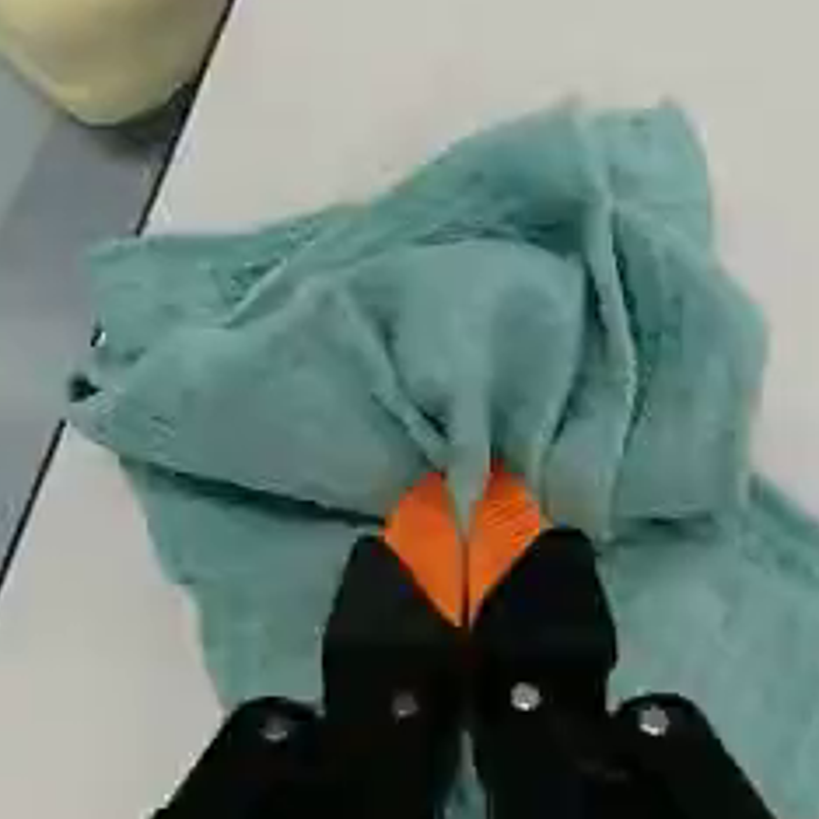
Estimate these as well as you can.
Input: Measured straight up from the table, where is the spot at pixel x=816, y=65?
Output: Its height is 0.0 cm.
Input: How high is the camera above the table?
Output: It's 21.8 cm up.
